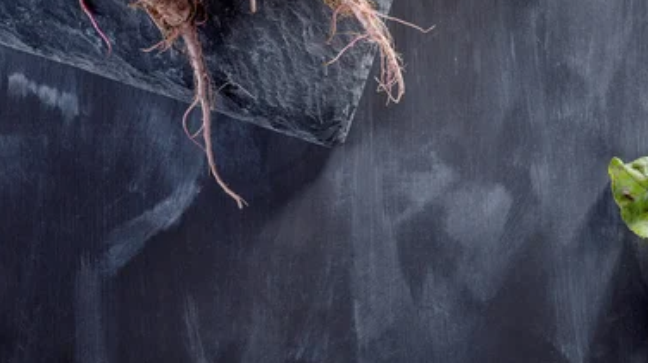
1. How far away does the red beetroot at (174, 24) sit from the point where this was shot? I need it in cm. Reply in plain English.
The distance between the lens and the red beetroot at (174, 24) is 70.0 centimeters.
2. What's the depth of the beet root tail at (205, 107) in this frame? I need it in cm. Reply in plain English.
The beet root tail at (205, 107) sits 71.6 centimeters from the camera.
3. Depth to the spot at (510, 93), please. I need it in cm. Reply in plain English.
The photo places the spot at (510, 93) at a depth of 76.1 centimeters.
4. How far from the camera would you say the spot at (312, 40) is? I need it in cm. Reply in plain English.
The spot at (312, 40) lies at roughly 72.8 centimeters from the camera.
